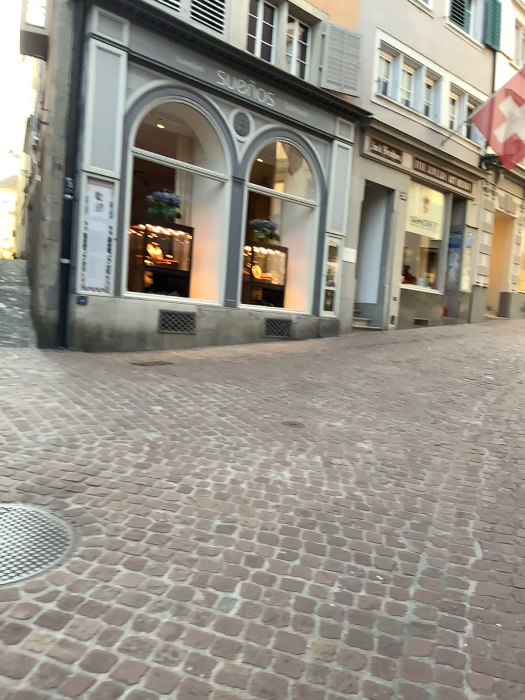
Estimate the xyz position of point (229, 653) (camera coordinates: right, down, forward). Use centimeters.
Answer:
(-10, 101, 190)

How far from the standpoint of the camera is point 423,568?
8.39 ft

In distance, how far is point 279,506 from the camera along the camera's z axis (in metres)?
3.04

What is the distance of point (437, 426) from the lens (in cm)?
485

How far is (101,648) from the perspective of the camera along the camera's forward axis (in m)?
1.86

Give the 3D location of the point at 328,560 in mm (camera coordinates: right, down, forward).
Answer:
(291, 952, 2559)

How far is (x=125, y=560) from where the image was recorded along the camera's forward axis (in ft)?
7.80

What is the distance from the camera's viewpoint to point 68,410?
4.23 meters

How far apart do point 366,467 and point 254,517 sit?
111 centimetres

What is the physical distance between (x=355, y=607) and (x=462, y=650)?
40 cm

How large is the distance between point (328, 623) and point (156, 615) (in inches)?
24.2

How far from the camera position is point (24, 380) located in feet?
16.2

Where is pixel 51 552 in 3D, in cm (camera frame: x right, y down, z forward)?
(-85, 85, 238)

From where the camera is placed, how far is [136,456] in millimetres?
3498

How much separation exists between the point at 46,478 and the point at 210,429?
1364mm

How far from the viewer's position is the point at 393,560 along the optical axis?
103 inches

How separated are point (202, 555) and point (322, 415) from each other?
2.50 meters
